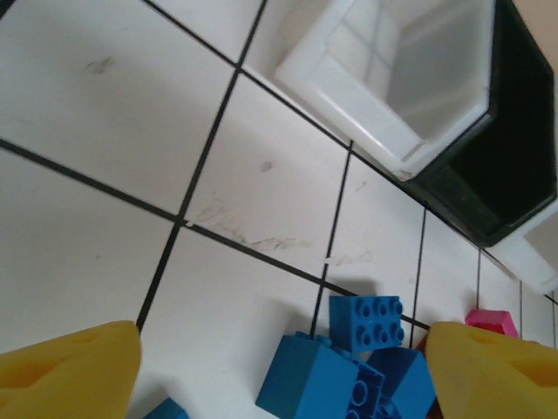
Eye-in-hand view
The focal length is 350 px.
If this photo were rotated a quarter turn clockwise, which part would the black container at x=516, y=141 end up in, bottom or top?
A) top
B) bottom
B

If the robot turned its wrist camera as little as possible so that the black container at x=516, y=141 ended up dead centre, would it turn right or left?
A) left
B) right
B

